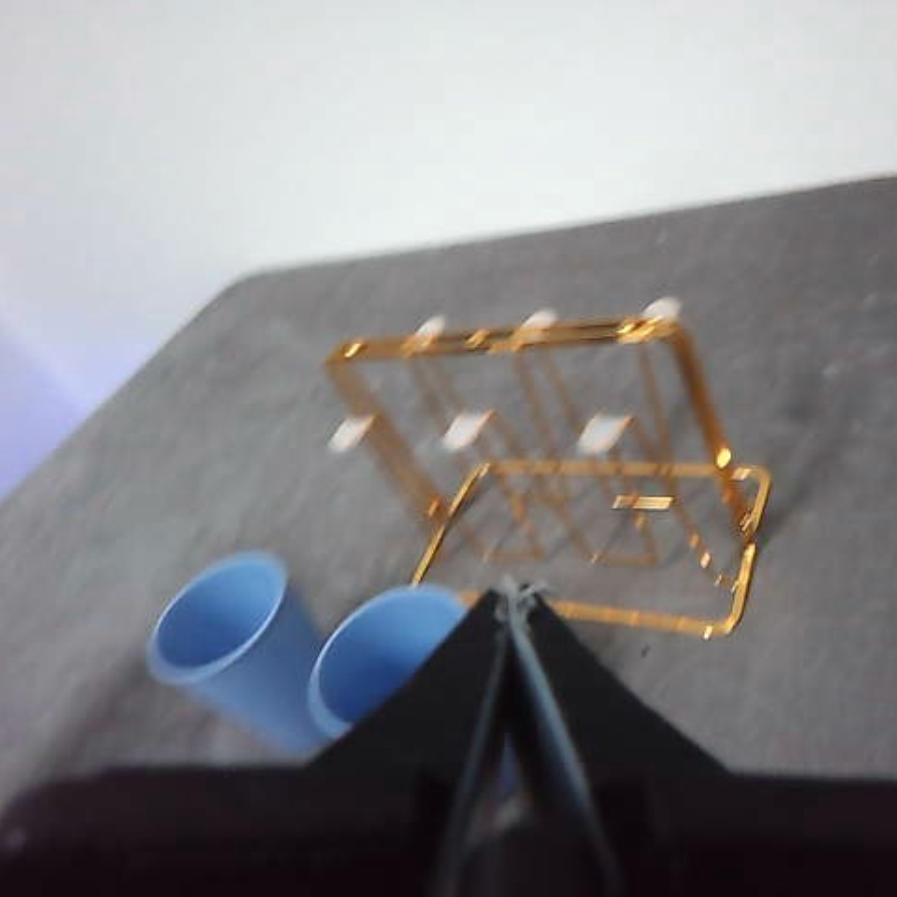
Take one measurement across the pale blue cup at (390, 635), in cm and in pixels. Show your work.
Physical span ≈ 8.4 cm
Opposite edges: (312, 714), (439, 587)
Apparent span = √((439 - 312)² + (714 - 587)²) = 180 px
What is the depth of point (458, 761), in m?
0.082
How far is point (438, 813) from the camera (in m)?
0.069
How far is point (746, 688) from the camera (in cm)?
43.6
